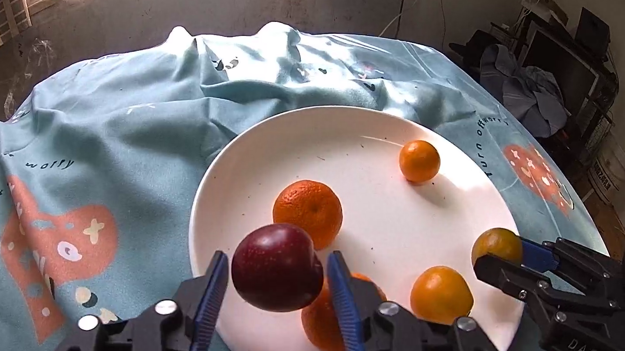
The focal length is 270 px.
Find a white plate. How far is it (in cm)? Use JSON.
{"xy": [402, 229], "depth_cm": 19.0}
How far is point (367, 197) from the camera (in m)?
0.209
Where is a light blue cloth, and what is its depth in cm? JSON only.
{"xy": [121, 134], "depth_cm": 19.3}
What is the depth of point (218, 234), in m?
0.163
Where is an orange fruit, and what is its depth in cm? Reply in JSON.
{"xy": [309, 205], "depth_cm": 15.8}
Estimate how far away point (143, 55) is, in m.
0.371
